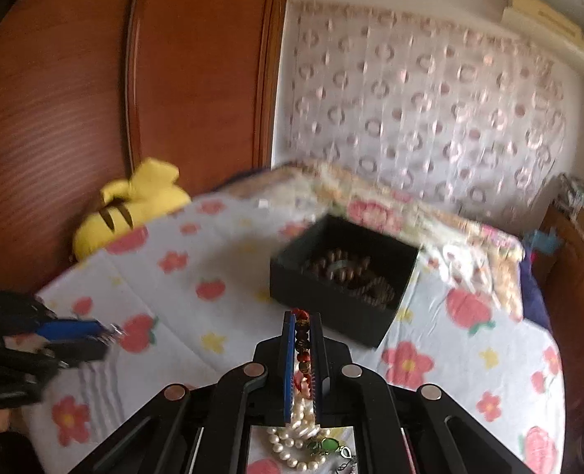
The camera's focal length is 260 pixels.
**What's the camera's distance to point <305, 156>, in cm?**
224.5 cm

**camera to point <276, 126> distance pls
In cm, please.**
223.7 cm

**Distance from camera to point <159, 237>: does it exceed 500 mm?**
no

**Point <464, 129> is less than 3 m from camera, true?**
yes

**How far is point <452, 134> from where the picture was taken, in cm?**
150.7 cm

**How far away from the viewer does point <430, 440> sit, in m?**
0.044 m

